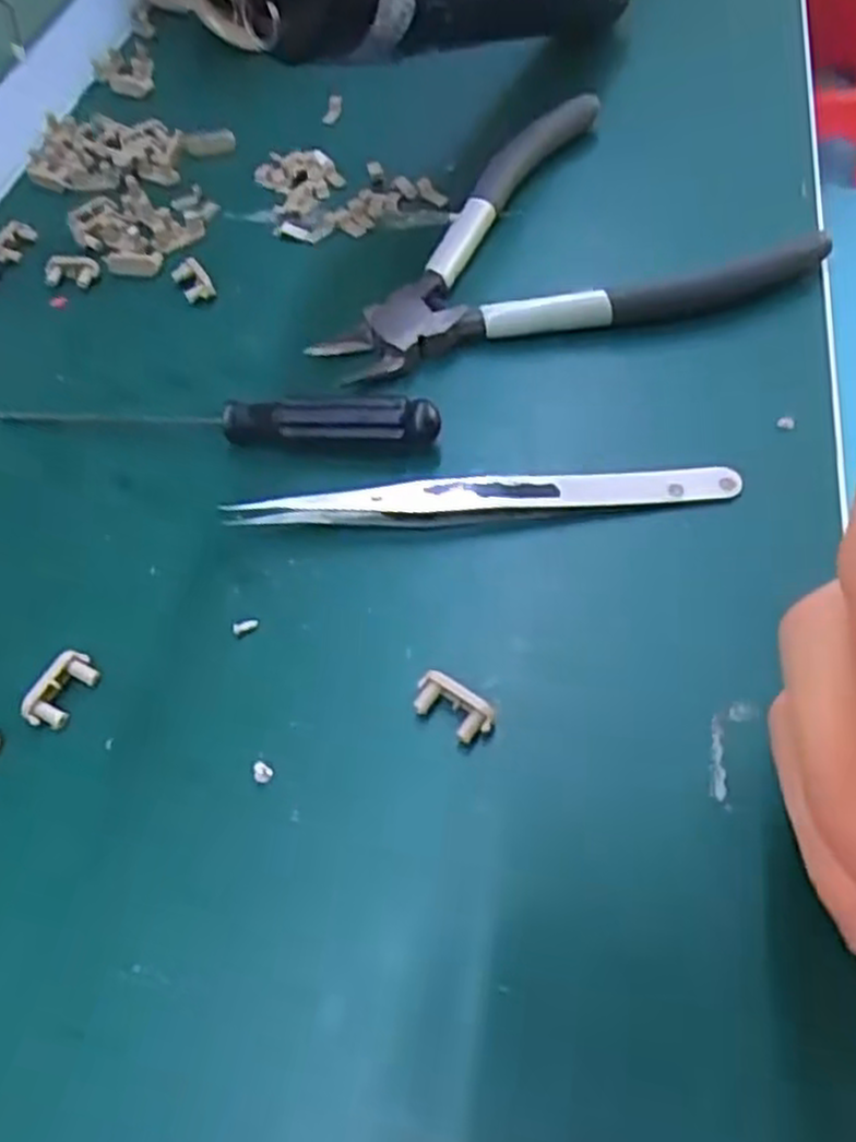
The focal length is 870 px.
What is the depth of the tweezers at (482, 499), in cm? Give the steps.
Edges: (225, 515), (743, 483)
Physical span across the view ≈ 13.5 cm
Span in pixels = √((743 - 225)² + (515 - 483)²) = 519 px
Depth = focal length · physical span / span in pixels = 870 · 13.5 / 519 = 22.6 cm
